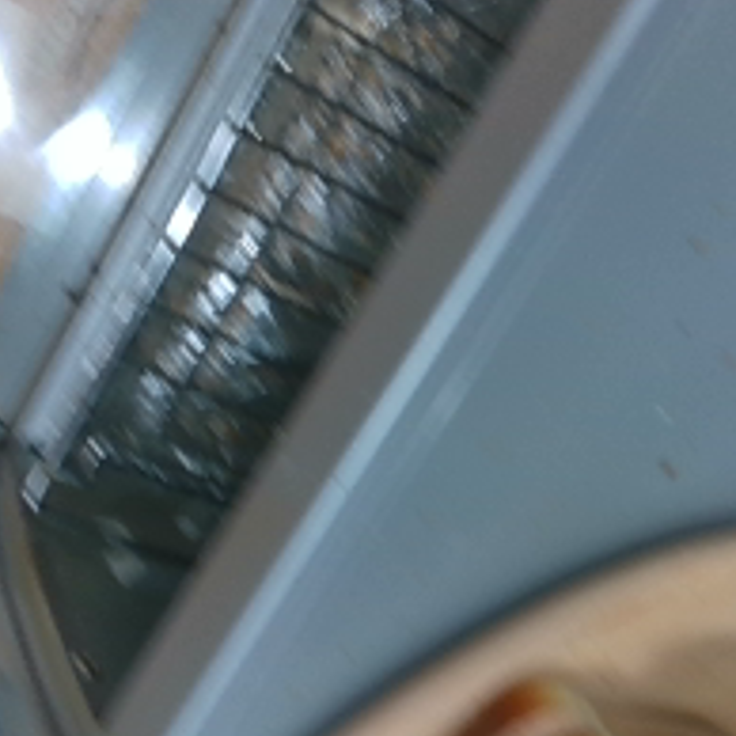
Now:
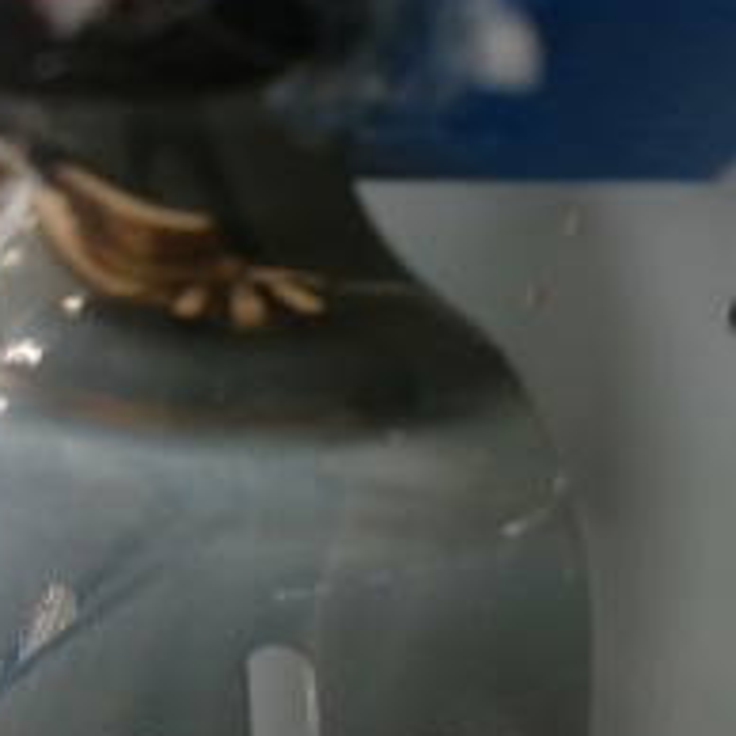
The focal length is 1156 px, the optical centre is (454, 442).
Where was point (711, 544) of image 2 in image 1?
out of view
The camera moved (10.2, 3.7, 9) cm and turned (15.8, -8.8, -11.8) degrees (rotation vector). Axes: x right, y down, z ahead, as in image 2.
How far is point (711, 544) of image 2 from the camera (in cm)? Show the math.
In image 1: out of view, so can't triangulate
Depth by eye: about 13.9 cm
